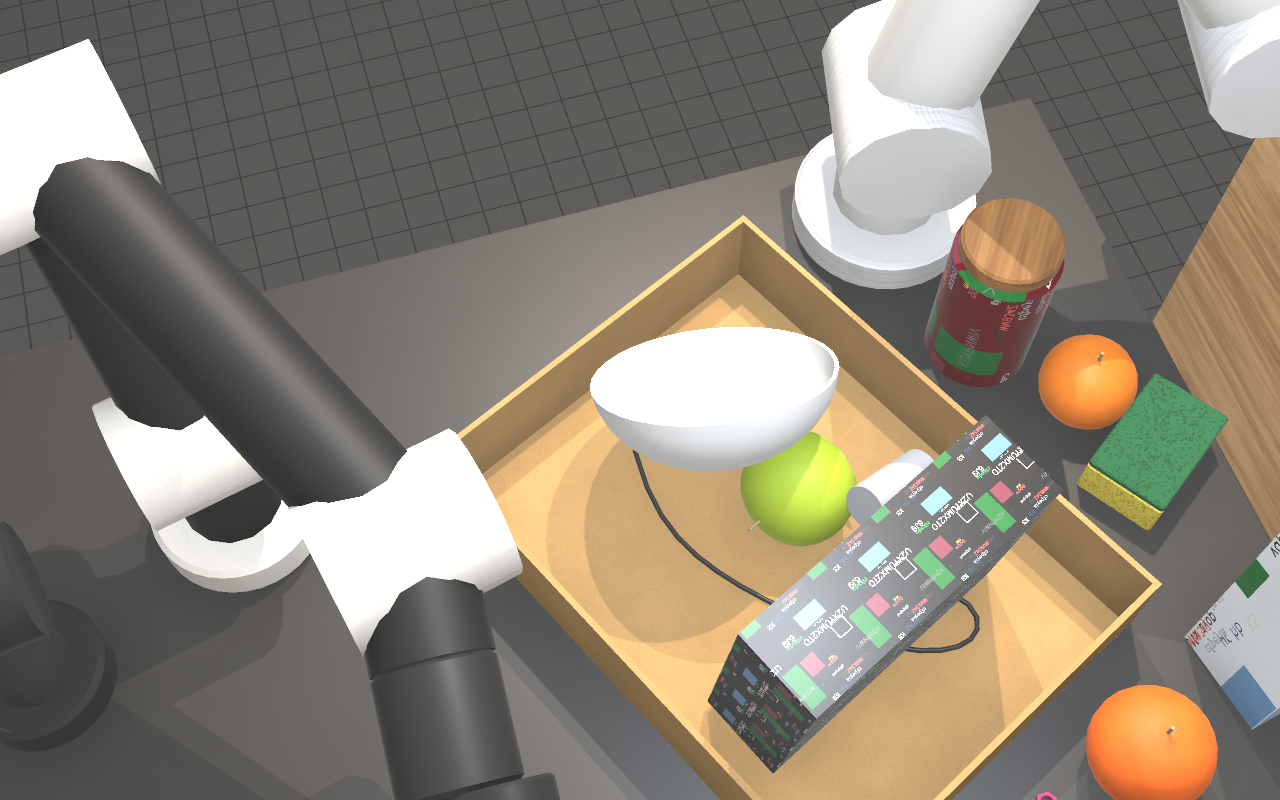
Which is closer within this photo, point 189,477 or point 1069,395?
point 189,477

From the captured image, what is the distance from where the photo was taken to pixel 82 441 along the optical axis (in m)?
1.151

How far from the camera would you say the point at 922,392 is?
1098 millimetres

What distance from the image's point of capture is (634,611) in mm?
1081

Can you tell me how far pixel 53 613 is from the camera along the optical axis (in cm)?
104.9

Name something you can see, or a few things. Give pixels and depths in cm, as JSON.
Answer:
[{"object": "sponge", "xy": [1152, 451], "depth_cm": 109.7}, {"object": "jar", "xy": [994, 291], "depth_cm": 105.5}]

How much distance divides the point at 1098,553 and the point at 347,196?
1529mm

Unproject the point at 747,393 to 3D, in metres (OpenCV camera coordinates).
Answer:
(0.078, -0.005, 1.109)

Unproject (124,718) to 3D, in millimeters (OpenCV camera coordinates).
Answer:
(-354, 219, 1050)

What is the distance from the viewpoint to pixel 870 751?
1.033 m

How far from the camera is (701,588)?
1.089 m

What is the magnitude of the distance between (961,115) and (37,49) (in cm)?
186.0

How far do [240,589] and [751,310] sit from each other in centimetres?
43.8

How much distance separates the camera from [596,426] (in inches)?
45.32

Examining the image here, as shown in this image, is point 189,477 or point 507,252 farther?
point 507,252

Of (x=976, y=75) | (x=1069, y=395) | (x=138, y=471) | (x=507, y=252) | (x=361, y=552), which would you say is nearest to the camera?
(x=361, y=552)

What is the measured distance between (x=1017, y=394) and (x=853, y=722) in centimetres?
29.2

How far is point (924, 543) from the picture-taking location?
3.003 ft
